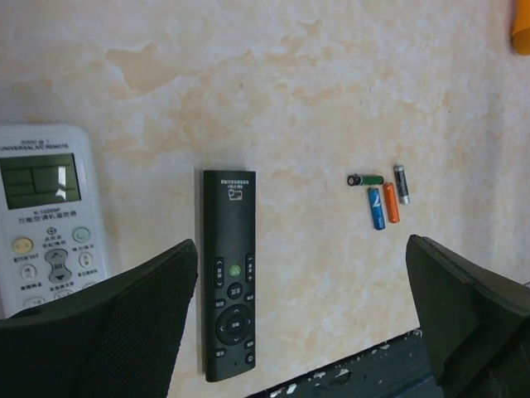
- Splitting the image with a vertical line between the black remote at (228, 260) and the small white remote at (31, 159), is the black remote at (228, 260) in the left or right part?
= right
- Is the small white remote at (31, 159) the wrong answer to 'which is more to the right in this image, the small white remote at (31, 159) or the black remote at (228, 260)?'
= yes
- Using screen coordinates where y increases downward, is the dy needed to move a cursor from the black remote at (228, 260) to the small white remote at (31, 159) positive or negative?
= negative
